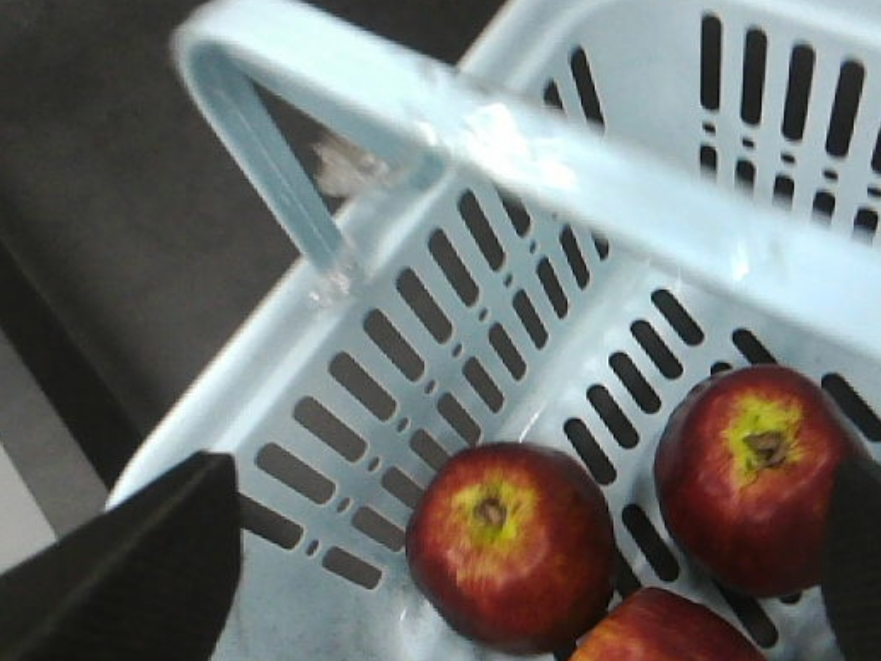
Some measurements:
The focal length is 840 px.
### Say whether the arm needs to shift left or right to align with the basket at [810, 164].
right

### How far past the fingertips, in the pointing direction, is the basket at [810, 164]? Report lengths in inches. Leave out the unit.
7.9

